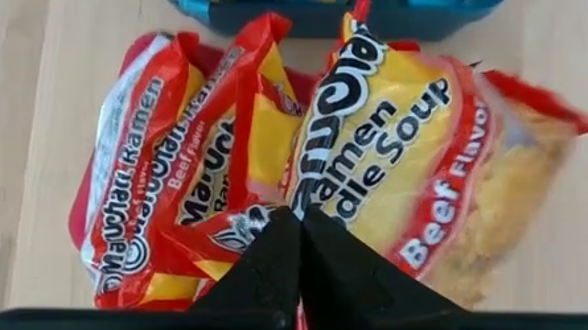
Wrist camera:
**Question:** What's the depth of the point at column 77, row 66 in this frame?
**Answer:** 294 mm

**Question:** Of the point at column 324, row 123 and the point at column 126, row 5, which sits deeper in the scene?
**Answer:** the point at column 126, row 5

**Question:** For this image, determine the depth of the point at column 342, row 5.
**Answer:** 222 mm

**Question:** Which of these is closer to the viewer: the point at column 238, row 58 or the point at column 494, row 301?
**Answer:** the point at column 238, row 58

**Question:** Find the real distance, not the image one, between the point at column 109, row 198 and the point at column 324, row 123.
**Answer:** 116 mm

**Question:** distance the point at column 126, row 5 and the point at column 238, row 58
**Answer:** 164 mm

